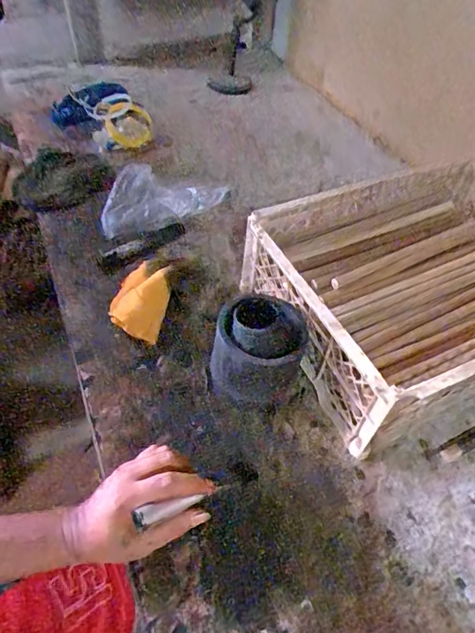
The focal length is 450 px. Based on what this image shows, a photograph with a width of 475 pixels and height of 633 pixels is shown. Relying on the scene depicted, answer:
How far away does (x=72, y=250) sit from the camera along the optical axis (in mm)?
728

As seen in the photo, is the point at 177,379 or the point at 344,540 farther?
the point at 177,379

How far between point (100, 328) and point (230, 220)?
1.036ft

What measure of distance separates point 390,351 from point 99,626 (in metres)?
0.45

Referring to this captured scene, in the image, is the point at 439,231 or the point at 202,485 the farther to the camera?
the point at 439,231

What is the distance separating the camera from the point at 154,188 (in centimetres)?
73.4

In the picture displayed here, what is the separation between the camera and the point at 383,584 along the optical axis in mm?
442

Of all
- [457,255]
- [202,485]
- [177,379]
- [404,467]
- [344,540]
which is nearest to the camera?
[202,485]

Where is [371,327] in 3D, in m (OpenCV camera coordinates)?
(0.166, 0.014, 0.562)

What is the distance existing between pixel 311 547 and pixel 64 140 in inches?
33.76

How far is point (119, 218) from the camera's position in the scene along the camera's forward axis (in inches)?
28.79

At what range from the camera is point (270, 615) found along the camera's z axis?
0.42m

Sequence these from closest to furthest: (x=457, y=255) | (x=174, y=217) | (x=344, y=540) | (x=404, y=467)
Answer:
(x=344, y=540) < (x=404, y=467) < (x=457, y=255) < (x=174, y=217)

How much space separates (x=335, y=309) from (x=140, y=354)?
10.12 inches

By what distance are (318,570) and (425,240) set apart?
45.4 cm

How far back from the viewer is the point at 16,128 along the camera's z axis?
3.282ft

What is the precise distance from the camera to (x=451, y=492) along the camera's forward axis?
1.649ft

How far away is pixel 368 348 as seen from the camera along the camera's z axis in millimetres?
542

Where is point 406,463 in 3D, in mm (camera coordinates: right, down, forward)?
(194, 170, 522)

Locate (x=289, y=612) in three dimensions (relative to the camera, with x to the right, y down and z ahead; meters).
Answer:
(0.048, 0.276, 0.421)

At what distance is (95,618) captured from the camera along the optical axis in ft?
1.64

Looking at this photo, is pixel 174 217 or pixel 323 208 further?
pixel 174 217
